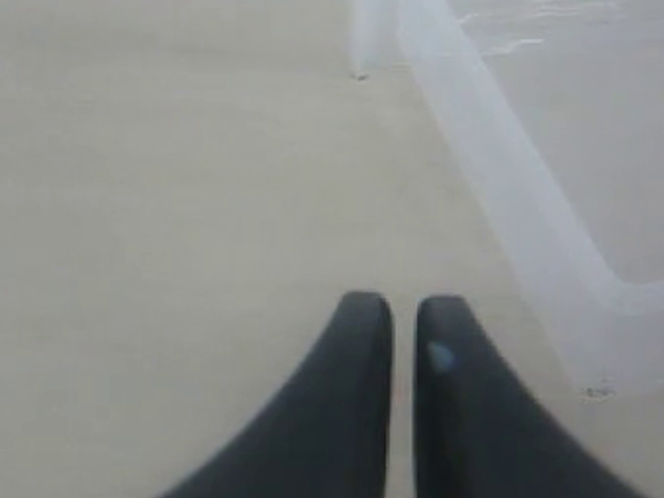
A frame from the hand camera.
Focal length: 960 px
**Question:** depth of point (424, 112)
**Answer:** 37.7 centimetres.

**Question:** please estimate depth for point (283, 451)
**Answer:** 8.2 centimetres.

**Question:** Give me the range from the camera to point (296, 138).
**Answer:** 37.2 centimetres.

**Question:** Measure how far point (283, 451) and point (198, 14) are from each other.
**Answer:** 37.9 centimetres.

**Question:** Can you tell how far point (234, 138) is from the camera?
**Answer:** 37.2 centimetres.

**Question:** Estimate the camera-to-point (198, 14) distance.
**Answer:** 43.6 centimetres.

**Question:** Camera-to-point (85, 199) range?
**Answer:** 34.7 centimetres.

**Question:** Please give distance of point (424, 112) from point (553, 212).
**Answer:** 12.0 centimetres.

